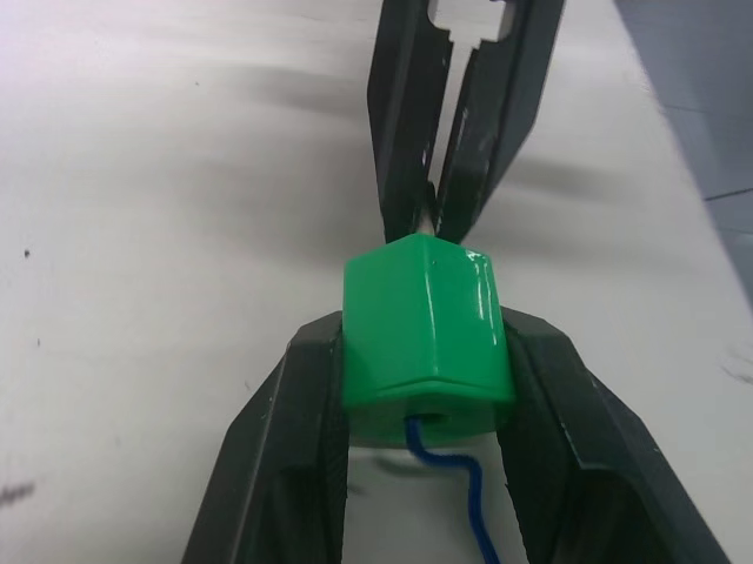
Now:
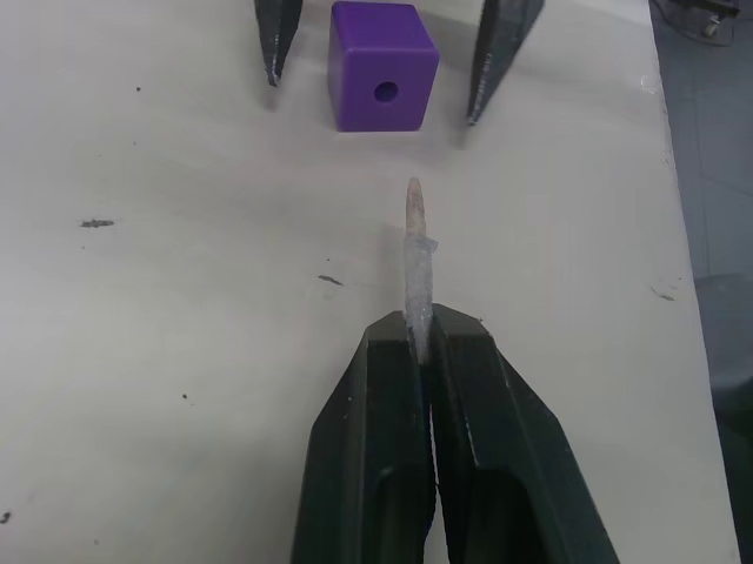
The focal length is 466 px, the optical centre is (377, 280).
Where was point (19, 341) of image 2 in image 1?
out of view
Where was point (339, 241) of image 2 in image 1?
hidden
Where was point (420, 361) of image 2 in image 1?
on the gripper
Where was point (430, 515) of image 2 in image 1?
on the gripper
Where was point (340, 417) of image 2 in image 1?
on the gripper
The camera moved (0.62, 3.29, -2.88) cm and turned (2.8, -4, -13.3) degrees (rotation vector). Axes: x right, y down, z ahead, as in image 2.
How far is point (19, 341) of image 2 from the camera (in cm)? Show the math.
Same point in image 1: out of view, so can't triangulate
Depth ≈ 9.7 cm
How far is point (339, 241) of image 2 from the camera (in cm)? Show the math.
Same point in image 1: hidden, so can't triangulate
Depth ≈ 12.3 cm
